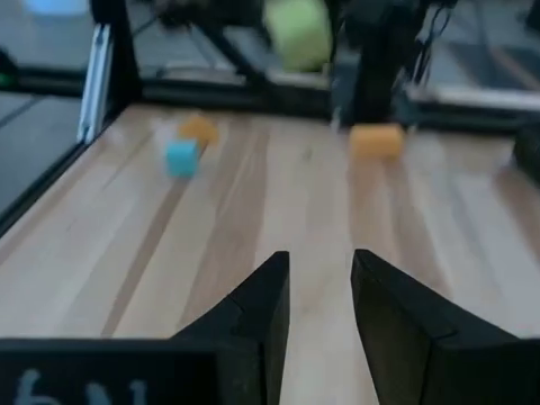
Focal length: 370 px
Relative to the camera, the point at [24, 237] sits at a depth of 34 centimetres.
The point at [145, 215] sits 37 centimetres from the camera.
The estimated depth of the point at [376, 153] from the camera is 47 centimetres.
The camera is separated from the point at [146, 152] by 46 centimetres.
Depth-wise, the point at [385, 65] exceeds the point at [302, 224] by 10 centimetres.
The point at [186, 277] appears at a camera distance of 31 centimetres.
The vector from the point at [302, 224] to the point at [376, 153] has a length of 17 centimetres.
